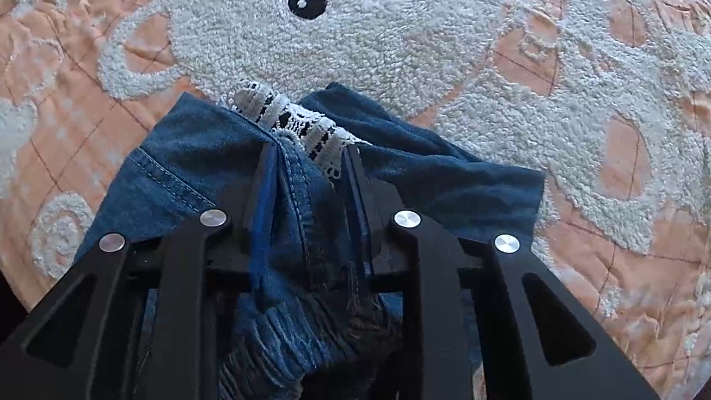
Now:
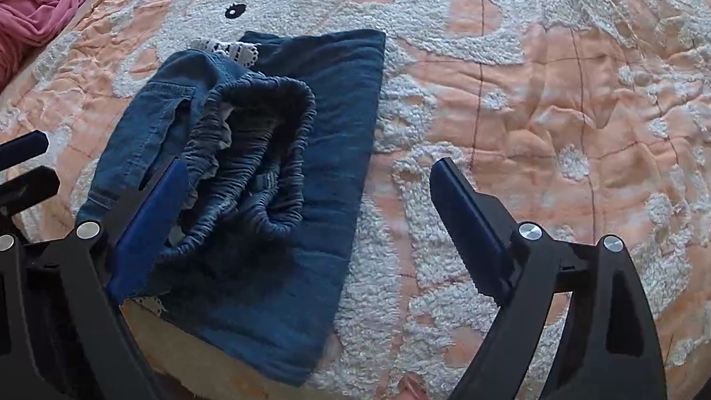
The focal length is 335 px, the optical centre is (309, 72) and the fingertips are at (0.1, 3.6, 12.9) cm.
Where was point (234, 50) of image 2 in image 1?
[315, 137]
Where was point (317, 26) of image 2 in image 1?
[444, 101]
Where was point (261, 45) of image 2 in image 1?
[366, 146]
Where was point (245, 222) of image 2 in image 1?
out of view
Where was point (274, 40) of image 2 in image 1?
[381, 122]
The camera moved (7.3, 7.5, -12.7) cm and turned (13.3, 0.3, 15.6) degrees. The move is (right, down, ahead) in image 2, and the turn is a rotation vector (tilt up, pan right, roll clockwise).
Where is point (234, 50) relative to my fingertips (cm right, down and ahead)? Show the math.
In image 1: (315, 137)
Lens distortion: small
With the camera's turn undone = (315, 137) rotated by (-13.3, -0.3, -15.6) degrees = (343, 218)
Parallax in y = 218 - 50 = 168 px
Pixels from centre = 218 - 72 = 146 px
Depth = (focal length * move down - pixels from centre * move ahead) / parallax = (335 * 7.5 - 146 * (-12.7)) / 168 = (2512.5 - (-1854.2)) / 168 = 4366.7 / 168 = 26.0 cm
Right of the camera = (x - centre x) * depth / focal length = (234 - 309) * 26.0 / 335 = -5.8 cm
Down from the camera = (y - centre y) * depth / focal length = (50 - 72) * 26.0 / 335 = -1.7 cm
From the fingertips = (right, down, depth) - fingertips = (-5.8, -1.7, 26.0) - (0.1, 3.6, 12.9) = (-5.9, -5.3, 13.1) cm
Between the fingers? no
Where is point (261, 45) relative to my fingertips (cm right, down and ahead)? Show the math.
In image 1: (366, 146)
Lens distortion: small
With the camera's turn undone = (366, 146) rotated by (-13.3, -0.3, -15.6) degrees = (399, 212)
Parallax in y = 212 - 45 = 167 px
Pixels from centre = 212 - 72 = 140 px
Depth = (focal length * move down - pixels from centre * move ahead) / parallax = (335 * 7.5 - 140 * (-12.7)) / 167 = (2512.5 - (-1778)) / 167 = 4290.5 / 167 = 25.7 cm
Right of the camera = (x - centre x) * depth / focal length = (261 - 309) * 25.7 / 335 = -3.7 cm
Down from the camera = (y - centre y) * depth / focal length = (45 - 72) * 25.7 / 335 = -2.1 cm
From the fingertips = (right, down, depth) - fingertips = (-3.7, -2.1, 25.7) - (0.1, 3.6, 12.9) = (-3.8, -5.7, 12.8) cm
Between the fingers? no
